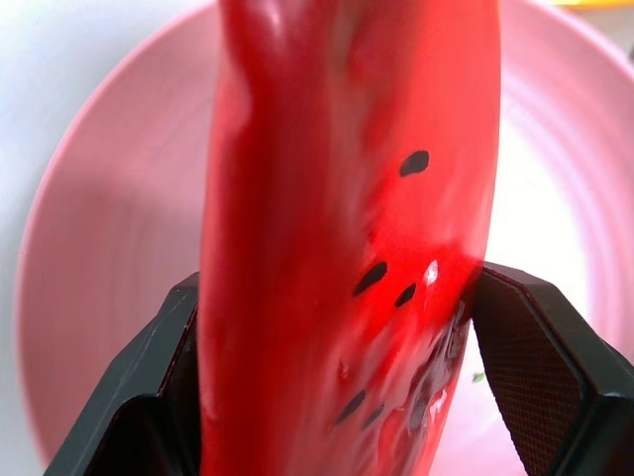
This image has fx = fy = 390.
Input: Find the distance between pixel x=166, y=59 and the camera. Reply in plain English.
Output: About 120 mm from the camera.
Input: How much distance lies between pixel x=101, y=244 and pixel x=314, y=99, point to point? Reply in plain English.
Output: Close to 93 mm.
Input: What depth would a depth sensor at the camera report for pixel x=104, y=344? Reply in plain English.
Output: The depth is 120 mm.
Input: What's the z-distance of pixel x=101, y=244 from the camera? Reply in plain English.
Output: That's 123 mm.
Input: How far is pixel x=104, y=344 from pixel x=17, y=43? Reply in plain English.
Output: About 115 mm, straight-line.
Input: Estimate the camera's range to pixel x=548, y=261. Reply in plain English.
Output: Around 128 mm.
